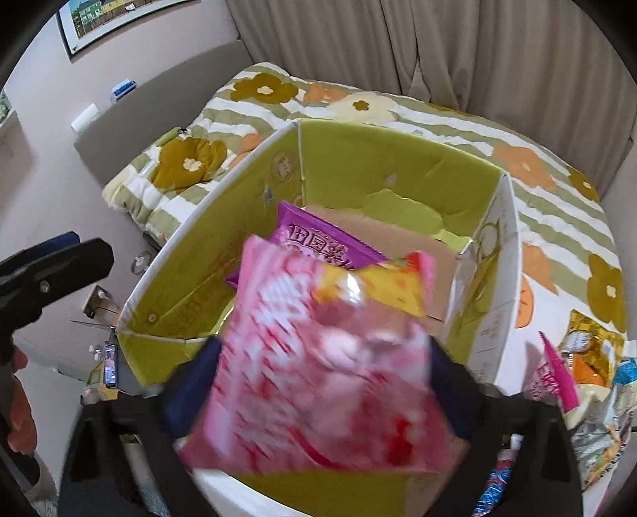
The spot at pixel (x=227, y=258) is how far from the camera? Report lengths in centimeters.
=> 24 cm
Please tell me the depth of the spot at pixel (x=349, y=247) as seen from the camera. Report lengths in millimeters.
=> 211 mm
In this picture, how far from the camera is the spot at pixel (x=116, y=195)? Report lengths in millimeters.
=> 587 mm
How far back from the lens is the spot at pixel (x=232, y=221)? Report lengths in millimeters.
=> 226 mm
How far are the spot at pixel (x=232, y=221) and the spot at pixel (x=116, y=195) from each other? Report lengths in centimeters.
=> 74 cm
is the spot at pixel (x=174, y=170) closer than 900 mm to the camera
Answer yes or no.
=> yes
